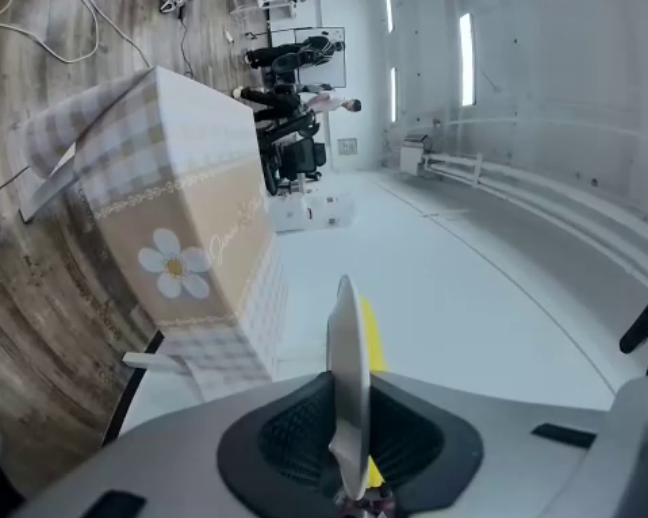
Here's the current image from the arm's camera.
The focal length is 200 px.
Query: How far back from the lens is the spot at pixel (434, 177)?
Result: The camera is 3.44 meters from the spot at pixel (434, 177).
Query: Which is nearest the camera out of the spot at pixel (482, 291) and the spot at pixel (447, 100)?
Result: The spot at pixel (482, 291) is nearer the lens.
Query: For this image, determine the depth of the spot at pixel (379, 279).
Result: It's 1.18 meters away.
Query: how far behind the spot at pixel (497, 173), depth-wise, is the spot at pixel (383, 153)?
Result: 3.30 meters, approximately.
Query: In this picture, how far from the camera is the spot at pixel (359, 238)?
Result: 1.69 meters.
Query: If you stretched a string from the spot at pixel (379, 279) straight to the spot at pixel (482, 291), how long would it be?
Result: Around 0.61 meters, point to point.
